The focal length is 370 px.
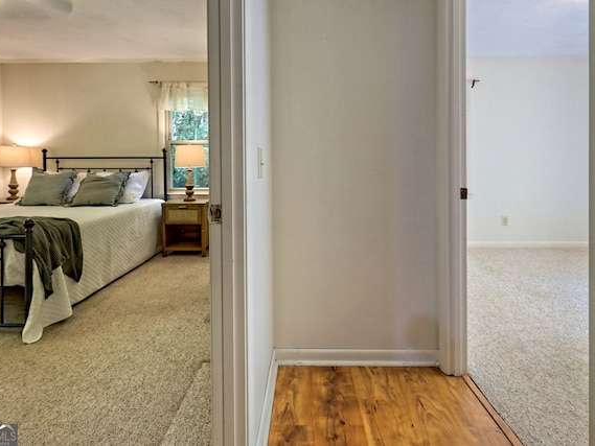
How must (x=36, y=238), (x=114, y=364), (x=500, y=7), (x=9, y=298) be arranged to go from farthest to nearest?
(x=500, y=7) > (x=9, y=298) > (x=36, y=238) > (x=114, y=364)

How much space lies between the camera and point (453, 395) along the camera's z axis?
162 cm

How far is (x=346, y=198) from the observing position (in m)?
1.86

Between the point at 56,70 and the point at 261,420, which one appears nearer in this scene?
the point at 261,420

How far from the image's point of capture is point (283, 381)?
5.63 ft

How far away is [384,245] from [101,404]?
1439 millimetres

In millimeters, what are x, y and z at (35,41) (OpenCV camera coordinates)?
(-2896, -2005, 4040)

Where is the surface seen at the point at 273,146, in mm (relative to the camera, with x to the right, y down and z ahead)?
(-118, -370, 1816)

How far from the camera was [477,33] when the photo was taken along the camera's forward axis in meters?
4.07

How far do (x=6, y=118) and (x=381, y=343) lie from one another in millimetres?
5452

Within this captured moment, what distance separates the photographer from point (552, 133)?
4748 millimetres

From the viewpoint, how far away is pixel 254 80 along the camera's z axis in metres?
1.20

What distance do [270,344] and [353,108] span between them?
1.18m

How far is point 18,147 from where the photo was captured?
14.6ft

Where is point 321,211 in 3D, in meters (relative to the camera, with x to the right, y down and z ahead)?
(0.12, -0.06, 1.86)

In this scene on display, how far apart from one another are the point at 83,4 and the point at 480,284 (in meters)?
4.20

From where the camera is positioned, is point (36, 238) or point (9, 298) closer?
point (36, 238)

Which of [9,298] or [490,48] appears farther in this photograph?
[490,48]

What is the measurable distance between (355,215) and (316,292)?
431 millimetres

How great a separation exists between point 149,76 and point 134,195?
5.39ft

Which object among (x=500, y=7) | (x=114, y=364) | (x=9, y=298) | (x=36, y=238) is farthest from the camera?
(x=500, y=7)

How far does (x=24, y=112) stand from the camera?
4.74 m

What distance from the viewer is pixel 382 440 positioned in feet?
4.39
